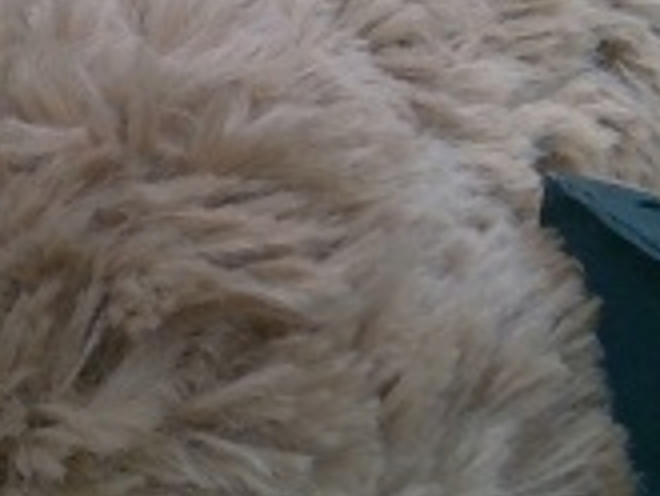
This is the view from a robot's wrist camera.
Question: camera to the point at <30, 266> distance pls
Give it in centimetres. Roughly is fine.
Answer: The camera is 7 centimetres from the point at <30, 266>.

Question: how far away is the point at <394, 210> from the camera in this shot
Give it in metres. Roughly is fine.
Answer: Roughly 0.09 metres.

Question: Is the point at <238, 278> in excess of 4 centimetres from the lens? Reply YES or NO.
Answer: YES.

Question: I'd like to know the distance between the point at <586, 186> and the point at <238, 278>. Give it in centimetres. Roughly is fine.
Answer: Looks like 4 centimetres.

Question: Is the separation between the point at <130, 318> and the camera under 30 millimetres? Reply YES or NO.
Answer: NO.

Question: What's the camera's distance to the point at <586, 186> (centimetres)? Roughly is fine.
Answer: Looks like 10 centimetres.

